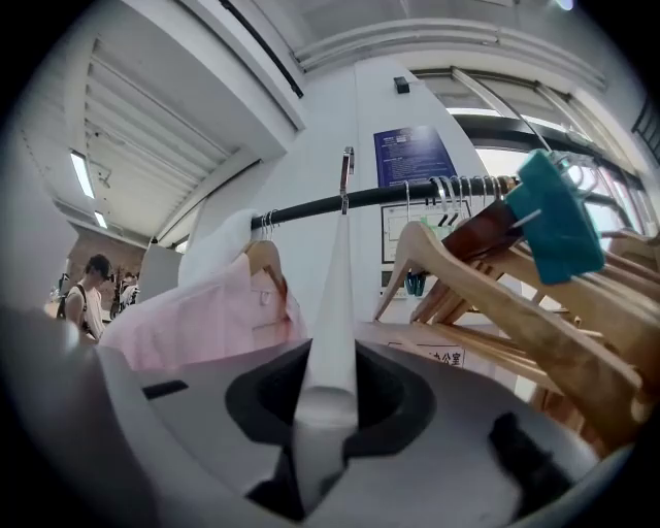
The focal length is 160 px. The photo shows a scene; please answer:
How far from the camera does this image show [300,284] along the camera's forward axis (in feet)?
1.994

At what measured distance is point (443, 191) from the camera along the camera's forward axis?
15.9 cm

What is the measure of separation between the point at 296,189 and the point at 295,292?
558mm

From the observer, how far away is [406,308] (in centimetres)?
40.8

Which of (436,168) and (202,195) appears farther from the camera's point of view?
(202,195)

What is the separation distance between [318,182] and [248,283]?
700 mm

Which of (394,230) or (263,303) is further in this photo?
(394,230)

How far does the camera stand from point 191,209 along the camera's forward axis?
1768 millimetres

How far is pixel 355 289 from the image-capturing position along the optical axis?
0.494 metres

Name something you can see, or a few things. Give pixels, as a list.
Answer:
- white clothes hanger (336, 299)

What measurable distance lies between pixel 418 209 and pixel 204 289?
56.1 cm

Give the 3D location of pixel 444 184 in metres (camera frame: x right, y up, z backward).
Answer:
(0.143, 0.099, -0.158)

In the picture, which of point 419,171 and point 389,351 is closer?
point 389,351

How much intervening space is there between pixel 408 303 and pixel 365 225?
294 millimetres

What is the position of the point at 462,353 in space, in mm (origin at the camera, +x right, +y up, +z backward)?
(377, -262, -330)

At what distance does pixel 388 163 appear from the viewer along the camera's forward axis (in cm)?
56.2

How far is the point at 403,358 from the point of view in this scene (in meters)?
0.071

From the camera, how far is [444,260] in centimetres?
11.2
